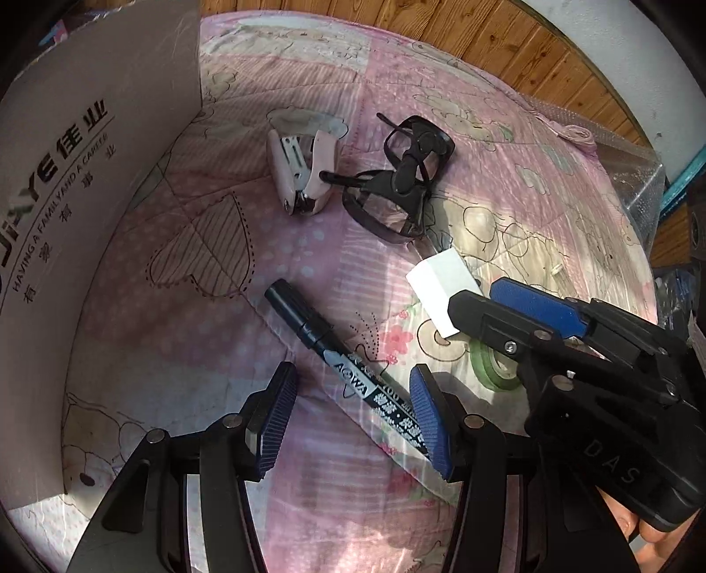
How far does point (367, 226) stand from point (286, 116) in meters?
0.133

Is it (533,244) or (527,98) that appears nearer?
(533,244)

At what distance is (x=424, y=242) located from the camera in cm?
16.7

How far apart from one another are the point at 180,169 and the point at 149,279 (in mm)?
82

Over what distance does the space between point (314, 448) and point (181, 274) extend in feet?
0.357

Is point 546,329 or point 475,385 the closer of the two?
point 546,329

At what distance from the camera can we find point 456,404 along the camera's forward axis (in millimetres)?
86

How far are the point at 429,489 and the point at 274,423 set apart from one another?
0.311 feet

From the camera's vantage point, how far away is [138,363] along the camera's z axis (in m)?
0.100

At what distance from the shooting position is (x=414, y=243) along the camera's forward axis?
0.164 m

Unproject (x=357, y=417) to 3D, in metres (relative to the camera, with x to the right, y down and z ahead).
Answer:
(0.002, 0.057, 0.121)

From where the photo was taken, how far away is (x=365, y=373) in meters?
0.117

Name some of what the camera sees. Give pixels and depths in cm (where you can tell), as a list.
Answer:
- black marker [336, 357]: 11.7 cm
- cardboard box [88, 176]

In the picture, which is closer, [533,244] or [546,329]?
[546,329]

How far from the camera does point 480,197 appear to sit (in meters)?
0.202

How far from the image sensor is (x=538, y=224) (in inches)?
8.68

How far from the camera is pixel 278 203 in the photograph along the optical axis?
14.9 centimetres

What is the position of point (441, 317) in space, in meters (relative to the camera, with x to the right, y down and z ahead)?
(0.048, 0.010, 0.140)
